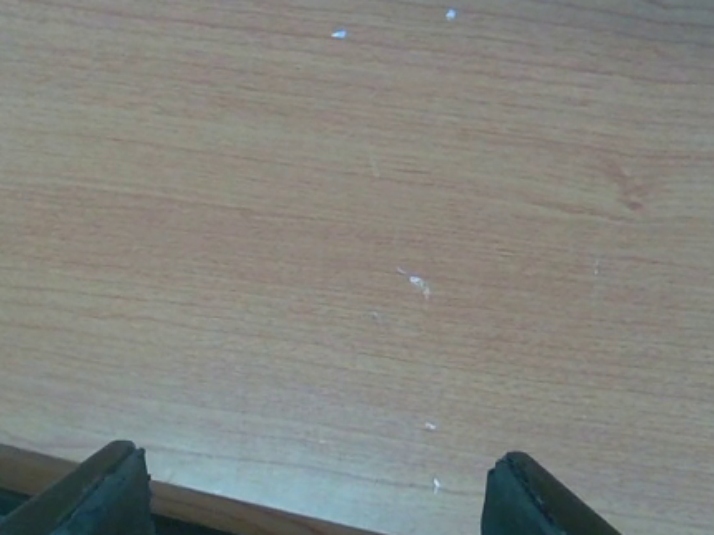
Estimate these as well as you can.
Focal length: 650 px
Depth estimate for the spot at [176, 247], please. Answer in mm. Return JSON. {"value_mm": 221}
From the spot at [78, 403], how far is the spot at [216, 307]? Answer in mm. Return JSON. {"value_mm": 65}
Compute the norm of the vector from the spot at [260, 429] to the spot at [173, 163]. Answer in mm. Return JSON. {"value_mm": 96}
